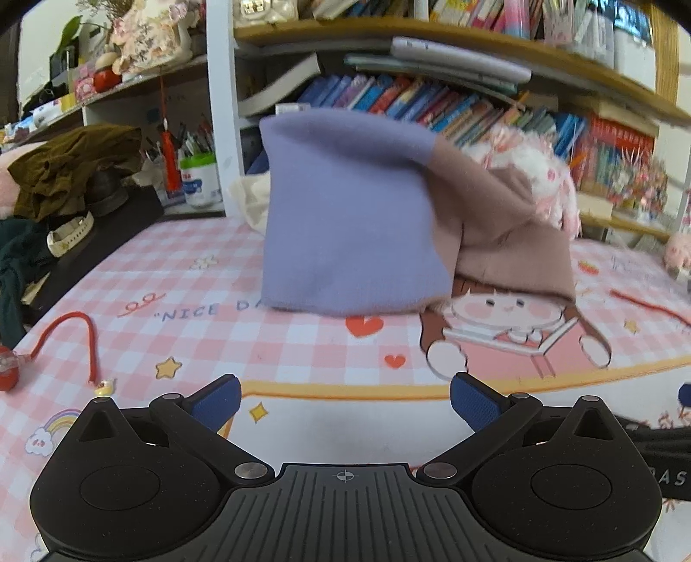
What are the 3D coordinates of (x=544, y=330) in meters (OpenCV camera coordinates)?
(0.195, 0.032, 0.277)

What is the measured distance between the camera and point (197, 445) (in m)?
0.067

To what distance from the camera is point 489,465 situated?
2.31 inches

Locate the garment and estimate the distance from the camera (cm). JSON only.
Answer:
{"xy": [354, 216], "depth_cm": 30.5}

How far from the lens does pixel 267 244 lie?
1.002 feet

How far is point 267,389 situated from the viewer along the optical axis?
0.748 feet

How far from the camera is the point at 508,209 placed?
1.042 ft

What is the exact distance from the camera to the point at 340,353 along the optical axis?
0.853 feet

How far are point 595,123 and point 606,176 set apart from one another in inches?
4.37

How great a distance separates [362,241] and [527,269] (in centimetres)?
20.3

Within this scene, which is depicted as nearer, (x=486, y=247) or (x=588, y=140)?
(x=486, y=247)

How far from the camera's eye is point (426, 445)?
187mm

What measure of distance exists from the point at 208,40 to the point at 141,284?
39.0 cm

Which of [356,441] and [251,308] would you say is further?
[251,308]

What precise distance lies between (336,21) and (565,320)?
505 mm

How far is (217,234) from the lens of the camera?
474 mm

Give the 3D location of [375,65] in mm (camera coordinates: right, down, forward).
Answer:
(45, -374, 419)
